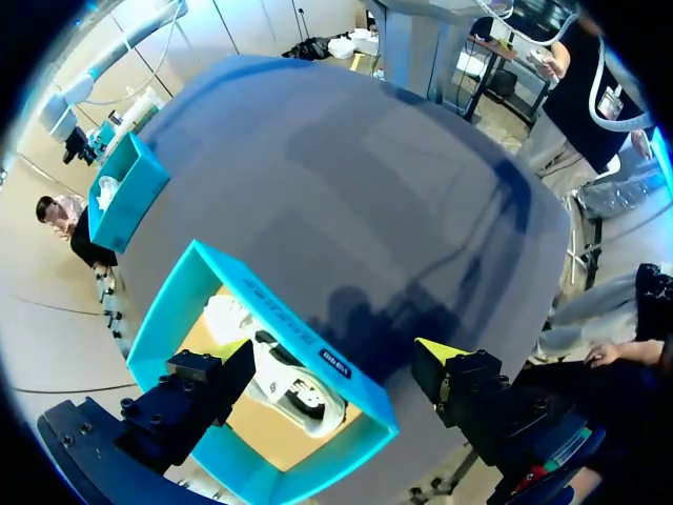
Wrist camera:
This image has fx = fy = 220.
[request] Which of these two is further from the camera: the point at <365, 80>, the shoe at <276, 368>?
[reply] The point at <365, 80> is further away.
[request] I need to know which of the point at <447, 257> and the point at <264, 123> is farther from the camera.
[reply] the point at <264, 123>
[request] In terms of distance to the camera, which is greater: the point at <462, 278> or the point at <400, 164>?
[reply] The point at <400, 164>, it's more distant.
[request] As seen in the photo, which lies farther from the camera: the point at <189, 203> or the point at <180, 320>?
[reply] My answer is the point at <189, 203>.
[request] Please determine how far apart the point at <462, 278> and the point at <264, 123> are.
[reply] Estimated: 60.4 cm.
